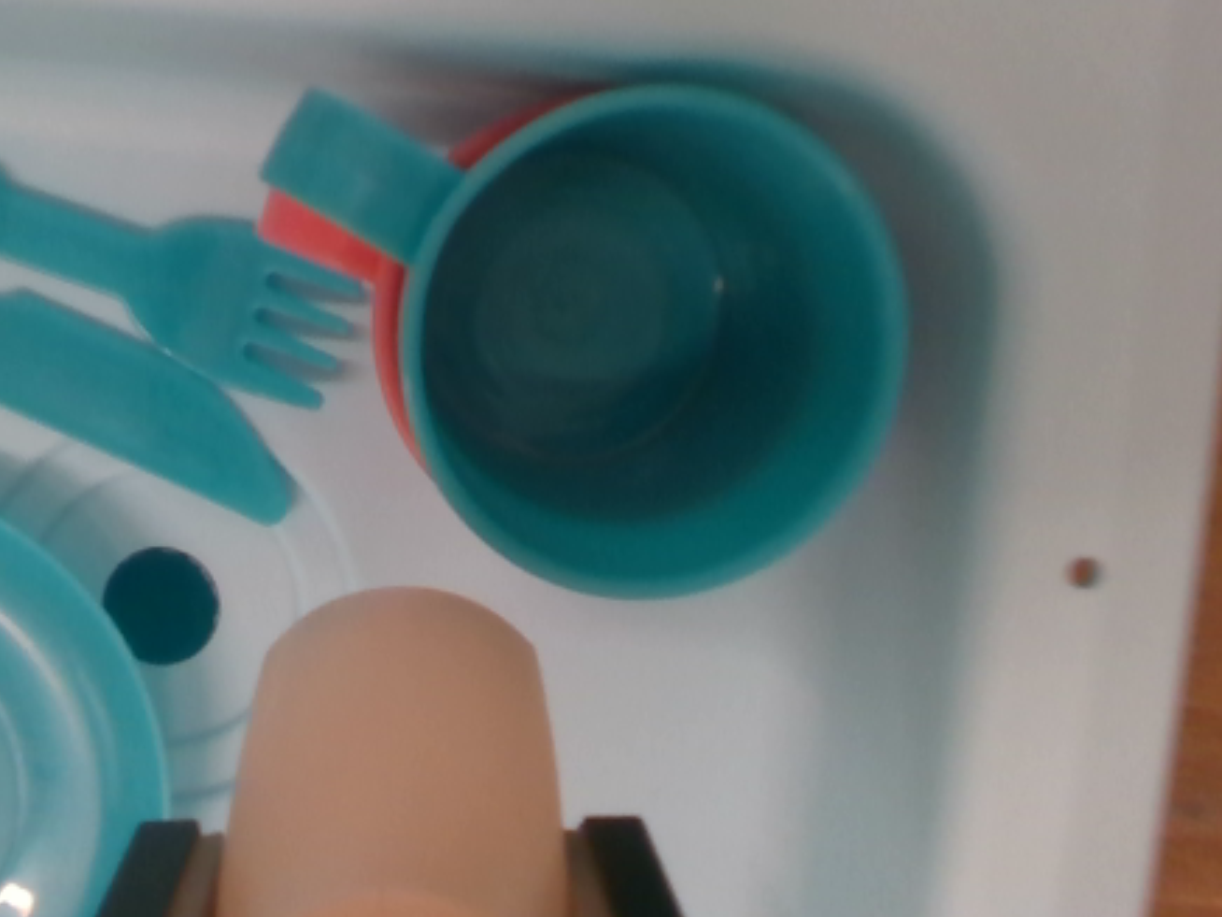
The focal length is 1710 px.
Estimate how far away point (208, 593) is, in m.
0.262
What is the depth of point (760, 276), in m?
0.220
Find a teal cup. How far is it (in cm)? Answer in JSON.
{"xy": [657, 323], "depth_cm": 23.5}
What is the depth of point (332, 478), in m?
0.258
